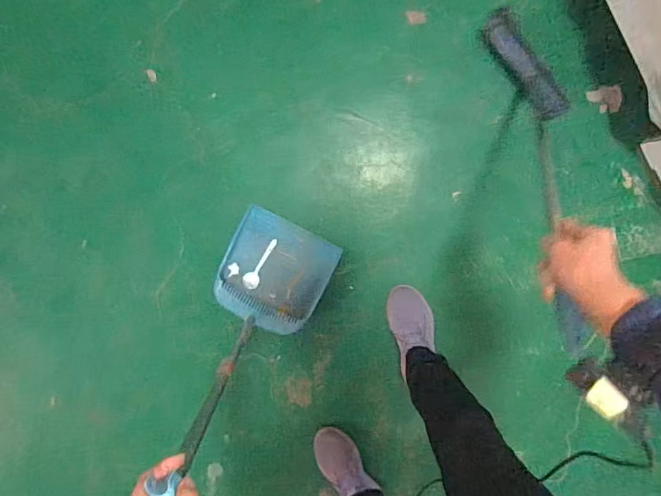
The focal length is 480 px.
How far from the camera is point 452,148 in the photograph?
1.052 m

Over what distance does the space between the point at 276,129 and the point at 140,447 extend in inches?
32.67

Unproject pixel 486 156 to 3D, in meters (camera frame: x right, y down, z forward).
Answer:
(0.340, -0.200, 1.042)

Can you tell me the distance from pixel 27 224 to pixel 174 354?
469 mm

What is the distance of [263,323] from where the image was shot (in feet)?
3.363

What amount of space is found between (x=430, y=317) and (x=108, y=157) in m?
0.833

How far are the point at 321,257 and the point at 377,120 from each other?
0.331m

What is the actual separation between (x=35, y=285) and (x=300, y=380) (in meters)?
0.684

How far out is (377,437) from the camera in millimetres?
1133

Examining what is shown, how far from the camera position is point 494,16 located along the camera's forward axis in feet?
3.232

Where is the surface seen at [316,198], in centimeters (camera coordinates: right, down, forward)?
(-3.3, -11.3, 108.8)

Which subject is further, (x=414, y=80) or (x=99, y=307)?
(x=99, y=307)

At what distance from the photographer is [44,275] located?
116.4 cm

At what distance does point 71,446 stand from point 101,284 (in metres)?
0.418

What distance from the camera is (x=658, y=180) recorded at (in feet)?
3.397

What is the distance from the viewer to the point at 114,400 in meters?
1.186

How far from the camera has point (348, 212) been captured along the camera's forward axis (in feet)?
3.577

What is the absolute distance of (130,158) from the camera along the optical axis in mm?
1124

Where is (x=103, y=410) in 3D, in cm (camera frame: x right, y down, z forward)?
(-56.1, 40.2, 119.0)
